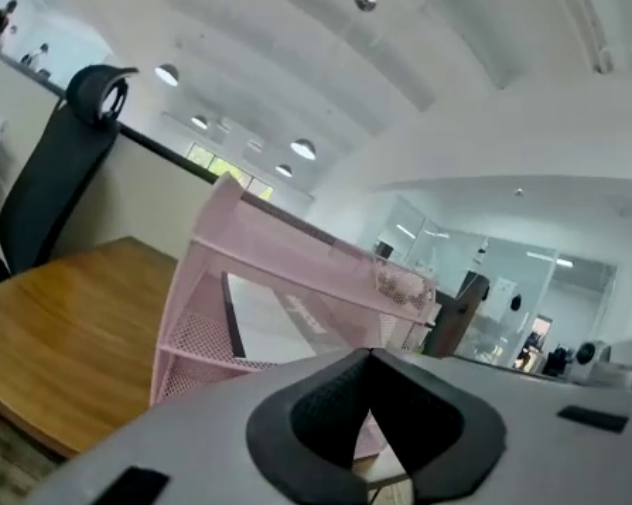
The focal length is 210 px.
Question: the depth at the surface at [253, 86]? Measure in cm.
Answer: 412 cm from the camera.

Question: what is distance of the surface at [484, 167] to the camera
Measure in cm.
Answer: Approximately 152 cm.

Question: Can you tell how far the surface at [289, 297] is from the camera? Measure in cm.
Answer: 36 cm.

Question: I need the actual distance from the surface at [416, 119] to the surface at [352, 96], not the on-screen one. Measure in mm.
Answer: 1277 mm or so.

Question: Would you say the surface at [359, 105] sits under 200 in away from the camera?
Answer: yes

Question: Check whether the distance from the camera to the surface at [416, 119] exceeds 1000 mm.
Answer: yes

